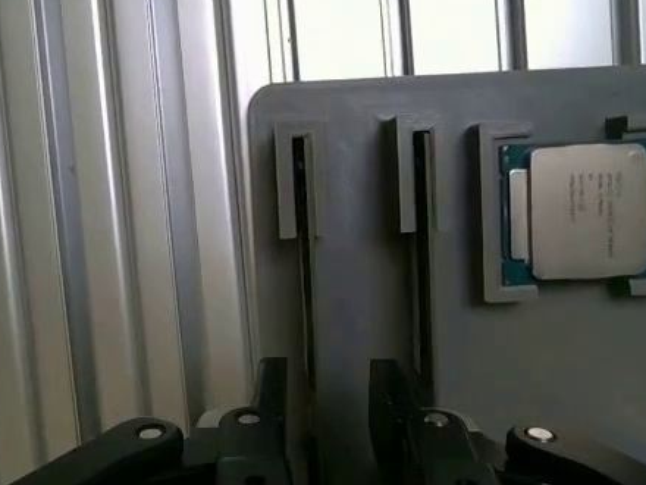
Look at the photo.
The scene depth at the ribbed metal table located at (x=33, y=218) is 20.1cm.
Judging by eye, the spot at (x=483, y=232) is 19.0cm from the camera.
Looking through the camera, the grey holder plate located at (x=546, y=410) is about 20.9cm away.
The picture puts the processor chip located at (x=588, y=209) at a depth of 18.7cm.
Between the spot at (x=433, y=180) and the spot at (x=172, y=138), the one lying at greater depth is the spot at (x=172, y=138).
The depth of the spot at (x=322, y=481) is 20.5cm.
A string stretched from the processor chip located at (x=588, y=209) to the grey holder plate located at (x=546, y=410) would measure 7.2cm.
